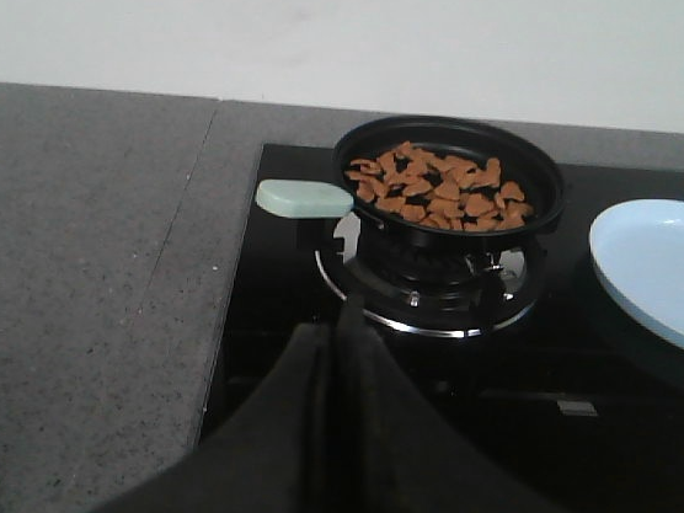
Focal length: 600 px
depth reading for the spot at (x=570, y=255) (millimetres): 504
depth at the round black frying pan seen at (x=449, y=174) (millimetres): 451
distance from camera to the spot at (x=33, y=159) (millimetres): 563
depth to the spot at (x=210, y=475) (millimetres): 67
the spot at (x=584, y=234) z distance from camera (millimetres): 530
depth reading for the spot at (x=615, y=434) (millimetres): 369
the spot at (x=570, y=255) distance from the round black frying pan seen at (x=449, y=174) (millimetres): 135
